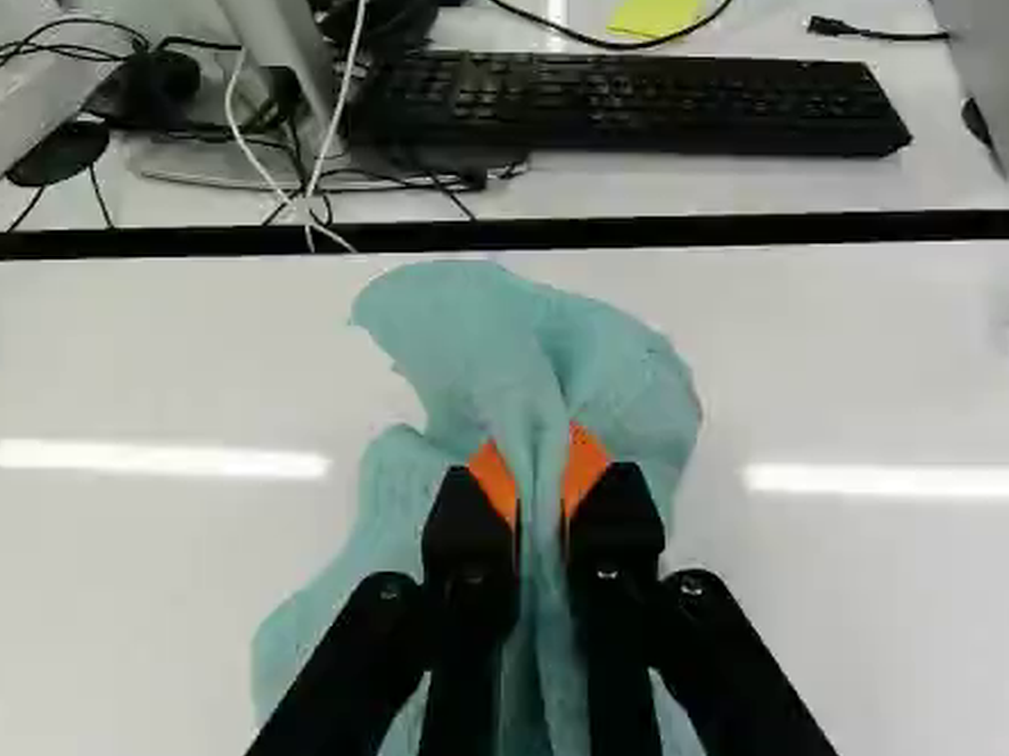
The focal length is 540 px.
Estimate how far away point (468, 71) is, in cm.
46.6
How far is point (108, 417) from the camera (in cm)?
34.0
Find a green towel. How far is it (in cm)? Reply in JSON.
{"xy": [506, 358], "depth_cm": 17.0}
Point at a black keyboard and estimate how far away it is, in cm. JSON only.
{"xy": [436, 96], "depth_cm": 44.1}
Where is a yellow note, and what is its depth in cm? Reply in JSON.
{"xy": [647, 14], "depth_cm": 55.4}
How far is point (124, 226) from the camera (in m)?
0.43
